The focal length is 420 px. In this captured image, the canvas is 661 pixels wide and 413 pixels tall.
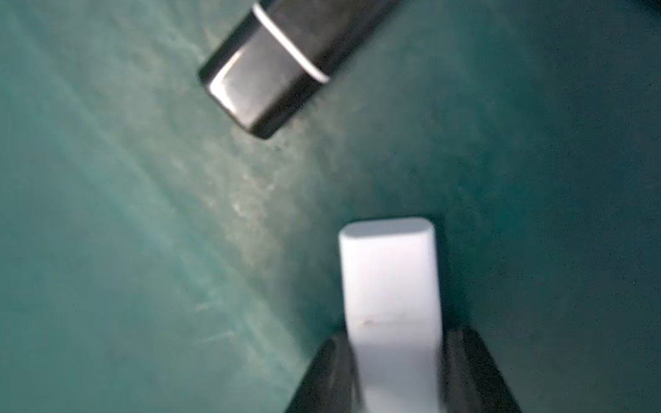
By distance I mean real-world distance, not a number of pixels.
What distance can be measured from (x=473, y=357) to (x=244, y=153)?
2.35 inches

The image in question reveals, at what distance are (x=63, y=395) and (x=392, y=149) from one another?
9.3cm

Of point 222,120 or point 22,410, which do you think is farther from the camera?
point 22,410

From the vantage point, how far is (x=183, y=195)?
9.1 centimetres

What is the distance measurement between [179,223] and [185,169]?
11 millimetres

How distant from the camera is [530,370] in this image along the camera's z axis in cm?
10.0

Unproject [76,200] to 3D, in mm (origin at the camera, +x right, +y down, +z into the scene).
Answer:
(-51, -2, 94)

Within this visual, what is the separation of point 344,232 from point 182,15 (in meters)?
0.05

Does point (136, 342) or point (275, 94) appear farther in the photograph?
point (136, 342)

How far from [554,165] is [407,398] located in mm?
55

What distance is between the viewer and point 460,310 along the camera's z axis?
0.10m

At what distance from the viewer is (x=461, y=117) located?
3.14 inches

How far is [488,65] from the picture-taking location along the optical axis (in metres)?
0.07

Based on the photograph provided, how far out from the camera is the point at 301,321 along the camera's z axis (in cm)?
10.0

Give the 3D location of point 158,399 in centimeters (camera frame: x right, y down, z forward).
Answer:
(-3.9, 4.0, 11.1)

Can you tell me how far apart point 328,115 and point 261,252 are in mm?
32

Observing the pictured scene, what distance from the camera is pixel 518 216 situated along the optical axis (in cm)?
8.6

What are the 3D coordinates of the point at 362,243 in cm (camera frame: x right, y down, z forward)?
(0.7, 0.6, 8.6)

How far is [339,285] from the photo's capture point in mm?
96

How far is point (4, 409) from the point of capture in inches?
4.52

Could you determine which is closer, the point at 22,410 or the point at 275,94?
the point at 275,94
